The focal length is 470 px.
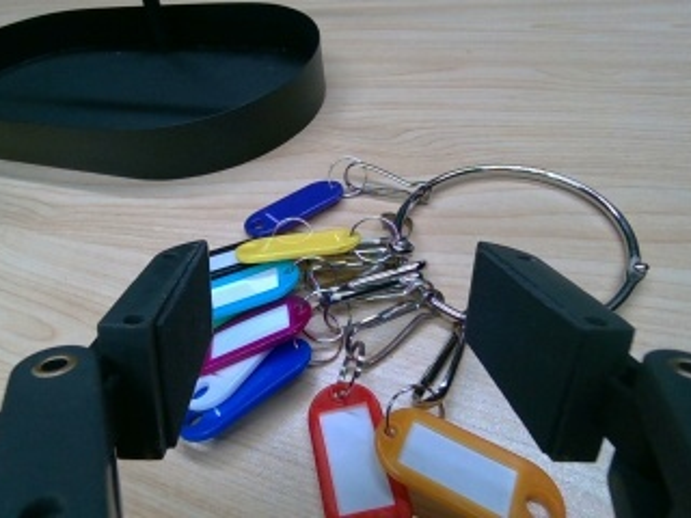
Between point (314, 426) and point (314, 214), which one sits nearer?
point (314, 426)

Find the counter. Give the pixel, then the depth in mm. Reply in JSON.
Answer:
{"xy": [601, 98], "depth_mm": 248}

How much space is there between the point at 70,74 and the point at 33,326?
251mm

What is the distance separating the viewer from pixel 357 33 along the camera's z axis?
0.335m

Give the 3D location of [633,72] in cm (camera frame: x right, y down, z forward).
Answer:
(15.1, -9.9, 26.2)

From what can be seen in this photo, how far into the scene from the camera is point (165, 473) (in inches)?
5.14

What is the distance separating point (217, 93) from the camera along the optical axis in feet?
0.949

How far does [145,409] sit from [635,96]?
269 mm

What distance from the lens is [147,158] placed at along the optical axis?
22.3 centimetres

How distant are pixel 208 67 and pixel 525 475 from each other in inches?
11.94

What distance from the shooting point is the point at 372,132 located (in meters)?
0.244

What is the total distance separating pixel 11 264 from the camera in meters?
0.198

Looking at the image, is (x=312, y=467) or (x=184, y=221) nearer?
(x=312, y=467)

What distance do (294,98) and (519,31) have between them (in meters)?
0.168

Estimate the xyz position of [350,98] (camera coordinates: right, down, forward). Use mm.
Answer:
(2, -92, 271)

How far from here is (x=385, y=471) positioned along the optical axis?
0.124 metres

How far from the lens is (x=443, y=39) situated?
1.026 feet

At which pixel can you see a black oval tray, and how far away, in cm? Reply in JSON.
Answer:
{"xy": [169, 145], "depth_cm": 21.7}

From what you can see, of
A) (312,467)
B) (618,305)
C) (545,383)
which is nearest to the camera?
(545,383)

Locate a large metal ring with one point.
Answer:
(590, 210)
